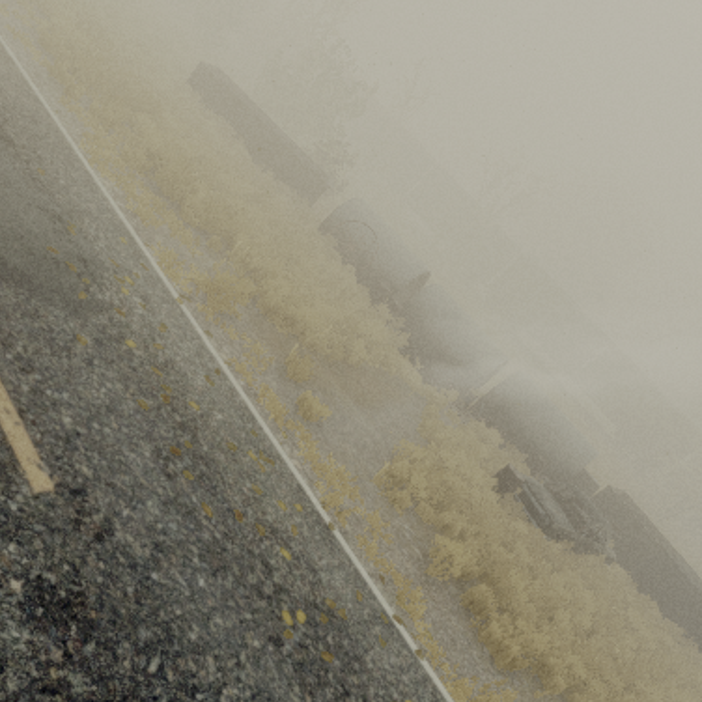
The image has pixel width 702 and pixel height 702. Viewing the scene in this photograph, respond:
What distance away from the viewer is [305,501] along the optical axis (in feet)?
23.5

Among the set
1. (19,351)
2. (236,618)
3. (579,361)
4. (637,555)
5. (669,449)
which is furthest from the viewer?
(579,361)

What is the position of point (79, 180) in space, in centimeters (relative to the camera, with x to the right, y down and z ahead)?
(-410, -254, 920)

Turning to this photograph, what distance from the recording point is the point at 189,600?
15.0 ft

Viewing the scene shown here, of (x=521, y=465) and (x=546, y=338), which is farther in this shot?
(x=546, y=338)

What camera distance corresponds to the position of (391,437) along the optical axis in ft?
40.2

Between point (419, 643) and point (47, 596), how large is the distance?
15.4ft

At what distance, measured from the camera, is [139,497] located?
5007 millimetres

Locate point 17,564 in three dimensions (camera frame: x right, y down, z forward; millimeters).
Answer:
(-2170, 1400, 3744)

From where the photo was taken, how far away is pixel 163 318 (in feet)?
25.9

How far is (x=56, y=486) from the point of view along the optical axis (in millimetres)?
4447

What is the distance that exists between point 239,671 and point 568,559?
1086cm

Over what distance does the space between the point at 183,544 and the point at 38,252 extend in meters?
3.83

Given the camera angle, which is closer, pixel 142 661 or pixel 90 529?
pixel 142 661

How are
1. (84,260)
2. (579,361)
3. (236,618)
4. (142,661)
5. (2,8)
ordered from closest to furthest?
(142,661) → (236,618) → (84,260) → (2,8) → (579,361)

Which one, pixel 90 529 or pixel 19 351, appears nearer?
pixel 90 529

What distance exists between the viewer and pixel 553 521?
1355 centimetres

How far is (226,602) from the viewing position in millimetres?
4845

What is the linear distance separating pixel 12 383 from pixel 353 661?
3.99 meters

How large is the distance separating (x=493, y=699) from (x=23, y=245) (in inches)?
302

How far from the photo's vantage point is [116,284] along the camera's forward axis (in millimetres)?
7585
